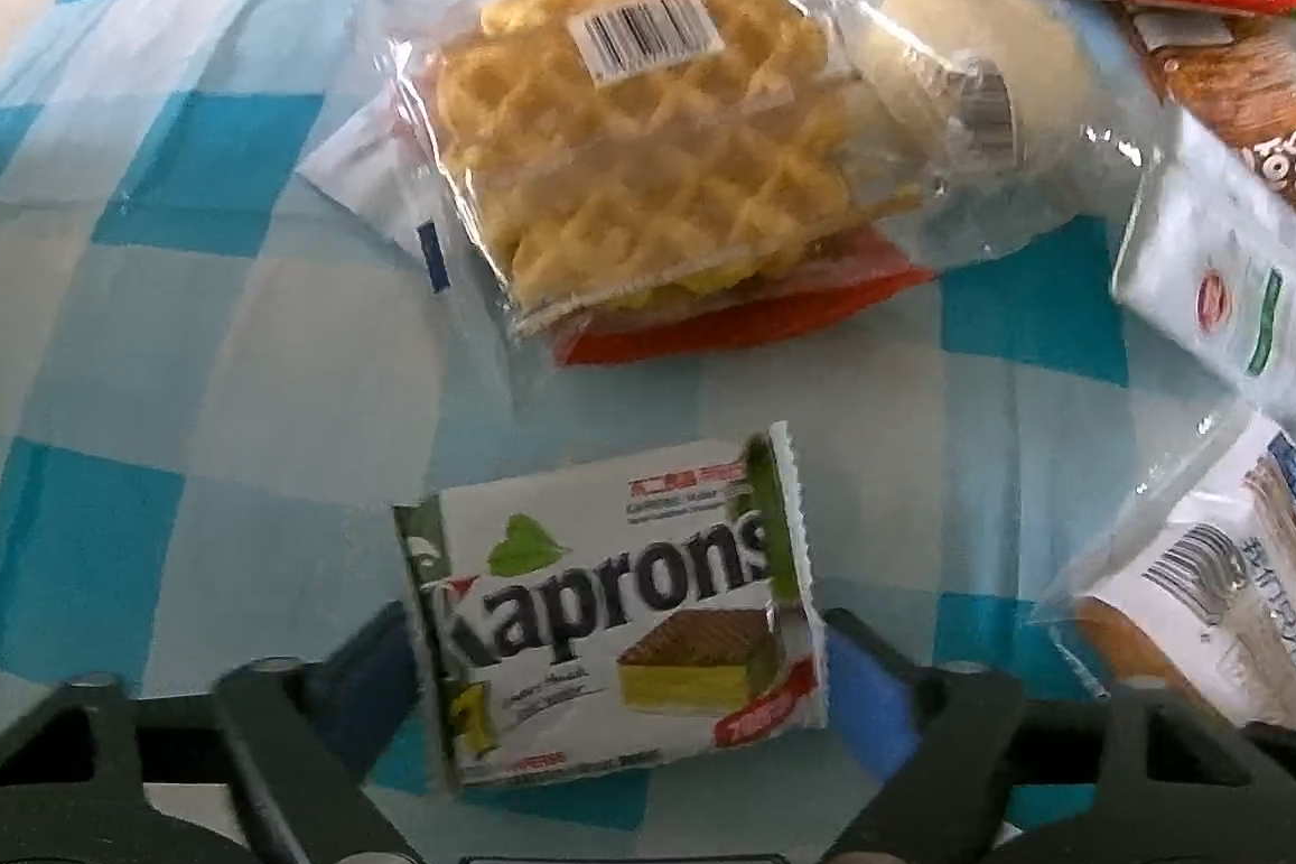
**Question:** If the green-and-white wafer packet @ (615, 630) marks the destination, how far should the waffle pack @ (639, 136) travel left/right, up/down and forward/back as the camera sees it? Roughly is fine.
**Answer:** left by 4 millimetres, down by 86 millimetres, back by 6 millimetres

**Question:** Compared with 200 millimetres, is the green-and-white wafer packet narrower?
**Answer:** yes

